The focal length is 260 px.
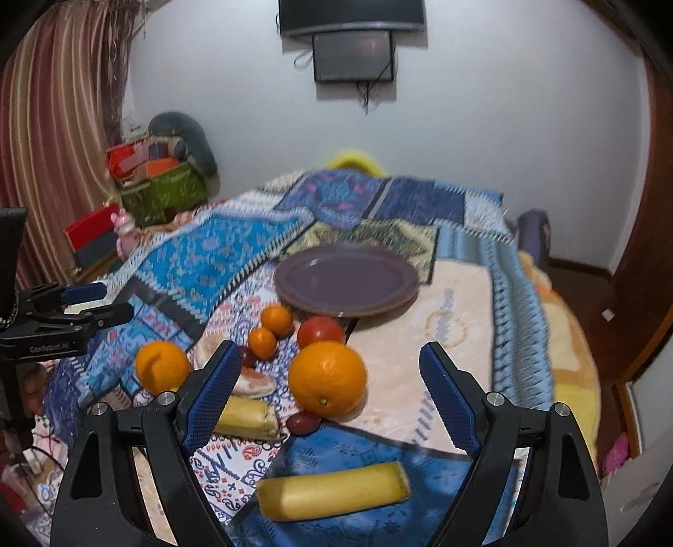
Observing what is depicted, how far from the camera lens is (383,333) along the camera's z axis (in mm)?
276

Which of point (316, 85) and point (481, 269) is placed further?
point (316, 85)

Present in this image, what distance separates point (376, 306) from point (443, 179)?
1.227m

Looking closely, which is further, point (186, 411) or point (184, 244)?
point (184, 244)

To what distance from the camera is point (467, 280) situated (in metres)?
0.334

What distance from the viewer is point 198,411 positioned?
6.4cm

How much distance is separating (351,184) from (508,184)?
108.3cm

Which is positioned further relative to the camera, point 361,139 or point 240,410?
point 361,139

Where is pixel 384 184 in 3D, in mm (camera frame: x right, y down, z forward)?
(144, -247, 633)

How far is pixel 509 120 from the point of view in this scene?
89.9 centimetres

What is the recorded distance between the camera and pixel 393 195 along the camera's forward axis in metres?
0.591

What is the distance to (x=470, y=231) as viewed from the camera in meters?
0.461

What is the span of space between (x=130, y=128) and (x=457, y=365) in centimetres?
224.9

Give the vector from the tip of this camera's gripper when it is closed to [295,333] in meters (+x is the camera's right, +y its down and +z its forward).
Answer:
(-0.038, 0.025, 0.159)

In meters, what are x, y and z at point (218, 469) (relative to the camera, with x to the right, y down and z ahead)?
(-0.091, 0.157, 0.158)

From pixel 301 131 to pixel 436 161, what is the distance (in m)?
0.738

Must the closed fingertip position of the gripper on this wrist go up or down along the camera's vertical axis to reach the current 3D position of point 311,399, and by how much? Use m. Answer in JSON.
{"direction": "down", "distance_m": 0.058}

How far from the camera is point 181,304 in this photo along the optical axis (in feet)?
1.055

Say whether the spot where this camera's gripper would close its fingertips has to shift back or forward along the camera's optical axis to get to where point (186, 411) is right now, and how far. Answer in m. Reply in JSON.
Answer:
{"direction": "back", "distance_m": 0.068}

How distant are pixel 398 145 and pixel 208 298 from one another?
1.223 metres

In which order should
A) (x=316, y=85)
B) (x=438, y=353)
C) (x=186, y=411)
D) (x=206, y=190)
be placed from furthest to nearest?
(x=206, y=190), (x=316, y=85), (x=438, y=353), (x=186, y=411)

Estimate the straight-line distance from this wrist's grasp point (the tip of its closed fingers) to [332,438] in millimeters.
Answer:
111

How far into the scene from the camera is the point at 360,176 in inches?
26.13

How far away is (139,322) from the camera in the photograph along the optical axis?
0.921 ft

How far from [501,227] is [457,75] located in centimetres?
101.1

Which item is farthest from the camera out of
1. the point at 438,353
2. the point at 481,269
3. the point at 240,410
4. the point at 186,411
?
the point at 481,269

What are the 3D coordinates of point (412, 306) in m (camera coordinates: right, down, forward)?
(0.102, 0.033, 0.304)
